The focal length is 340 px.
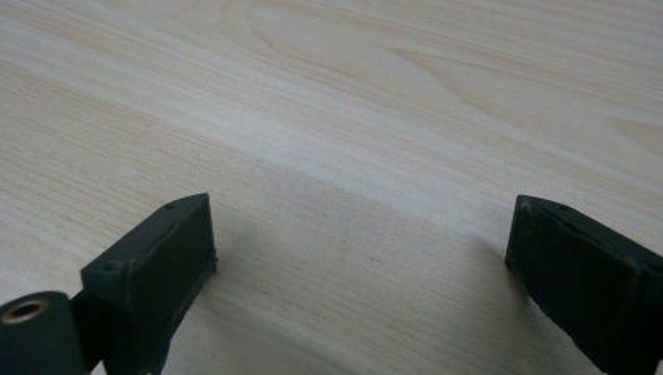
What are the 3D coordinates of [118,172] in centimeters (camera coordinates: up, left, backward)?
(0.5, 7.2, -11.4)

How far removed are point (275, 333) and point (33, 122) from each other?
118 millimetres

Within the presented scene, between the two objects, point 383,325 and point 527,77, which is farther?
point 527,77

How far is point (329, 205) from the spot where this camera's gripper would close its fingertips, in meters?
0.010

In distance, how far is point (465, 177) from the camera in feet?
0.373

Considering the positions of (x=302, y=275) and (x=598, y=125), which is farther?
(x=598, y=125)

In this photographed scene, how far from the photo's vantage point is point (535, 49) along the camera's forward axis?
14.3cm

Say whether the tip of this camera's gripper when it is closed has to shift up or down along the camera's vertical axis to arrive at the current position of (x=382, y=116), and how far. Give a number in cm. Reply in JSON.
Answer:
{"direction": "up", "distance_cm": 3.5}

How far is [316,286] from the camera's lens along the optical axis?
97 mm

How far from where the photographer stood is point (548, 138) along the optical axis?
0.399 feet

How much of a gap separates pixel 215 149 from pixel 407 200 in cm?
6.8

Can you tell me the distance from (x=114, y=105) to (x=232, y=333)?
9.7 centimetres

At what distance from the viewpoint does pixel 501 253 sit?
0.333ft

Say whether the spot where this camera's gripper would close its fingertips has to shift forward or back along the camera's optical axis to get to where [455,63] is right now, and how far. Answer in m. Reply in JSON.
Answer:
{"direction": "forward", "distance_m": 0.027}

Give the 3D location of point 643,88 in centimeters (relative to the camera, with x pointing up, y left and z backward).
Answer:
(4.0, -12.3, -13.3)

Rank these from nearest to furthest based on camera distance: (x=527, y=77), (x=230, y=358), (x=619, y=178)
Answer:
(x=230, y=358), (x=619, y=178), (x=527, y=77)

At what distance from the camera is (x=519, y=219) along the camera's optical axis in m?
0.084

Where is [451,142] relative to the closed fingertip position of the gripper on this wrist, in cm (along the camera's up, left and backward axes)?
(2.4, -3.4, -0.8)

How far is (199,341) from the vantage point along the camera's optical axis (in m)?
0.090

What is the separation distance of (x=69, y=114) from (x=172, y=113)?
0.127 feet

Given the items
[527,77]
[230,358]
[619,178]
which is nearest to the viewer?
[230,358]

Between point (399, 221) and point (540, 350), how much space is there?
0.165 feet

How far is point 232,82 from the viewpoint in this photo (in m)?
0.133

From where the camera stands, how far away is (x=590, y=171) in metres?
0.115

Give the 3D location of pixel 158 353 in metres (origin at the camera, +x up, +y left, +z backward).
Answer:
(-0.031, 0.032, -0.063)

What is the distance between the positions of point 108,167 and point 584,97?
177 mm

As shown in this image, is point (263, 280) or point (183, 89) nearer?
point (263, 280)
